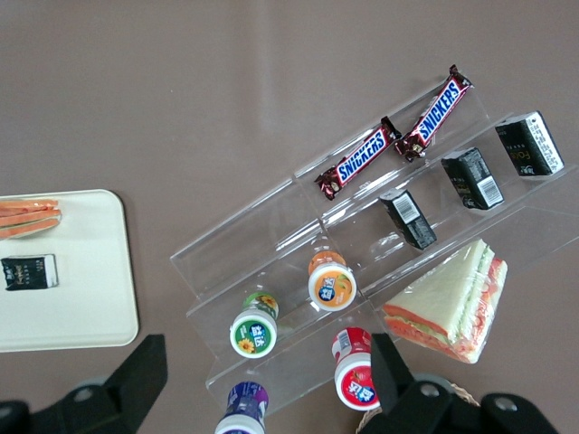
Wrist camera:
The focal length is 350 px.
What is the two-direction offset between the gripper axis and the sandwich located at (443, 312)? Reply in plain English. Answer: Aligning the claw with the sandwich located at (443, 312) in the end effector's frame takes 15.2 centimeters to the right and 6.0 centimeters down.
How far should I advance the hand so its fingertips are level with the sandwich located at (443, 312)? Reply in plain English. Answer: Ignoring sideways offset, the sandwich located at (443, 312) is ahead of the fingertips along the approach axis by 17.1 centimeters.
